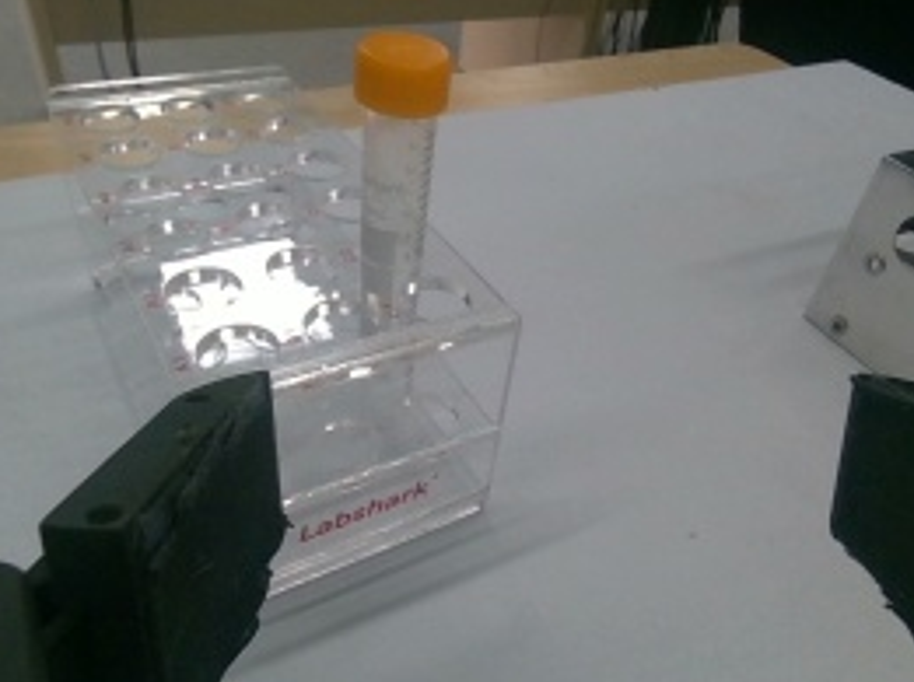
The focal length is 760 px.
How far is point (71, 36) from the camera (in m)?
1.295
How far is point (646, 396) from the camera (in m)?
0.270
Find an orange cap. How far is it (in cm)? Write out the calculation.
Location: (404, 64)
Edge pixels: (355, 75), (449, 75)
Size in the image = 449 - 355 = 94 px
Real size ≈ 2.0 cm
Distance = focal length × real size / size in the image = 760 × 2.0 / 94 = 16.2 cm
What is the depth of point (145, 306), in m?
0.169
